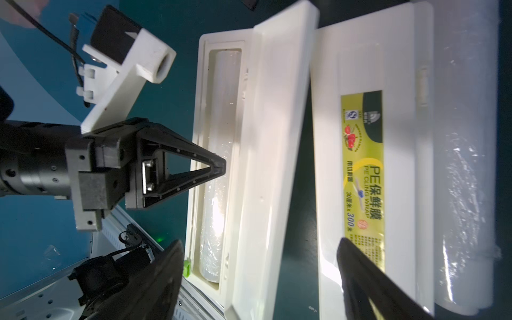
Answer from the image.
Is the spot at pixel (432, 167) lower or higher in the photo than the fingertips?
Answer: higher
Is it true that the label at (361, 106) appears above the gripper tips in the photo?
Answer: yes
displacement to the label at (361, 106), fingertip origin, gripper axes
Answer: right by 86 mm, up by 54 mm and forward by 87 mm
